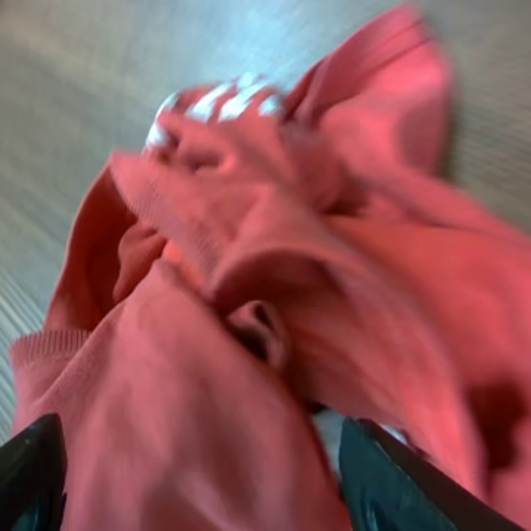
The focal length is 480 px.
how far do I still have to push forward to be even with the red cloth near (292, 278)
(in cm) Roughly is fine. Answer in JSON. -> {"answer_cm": 4}
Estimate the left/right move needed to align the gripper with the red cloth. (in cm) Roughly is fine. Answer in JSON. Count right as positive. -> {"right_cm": 2}
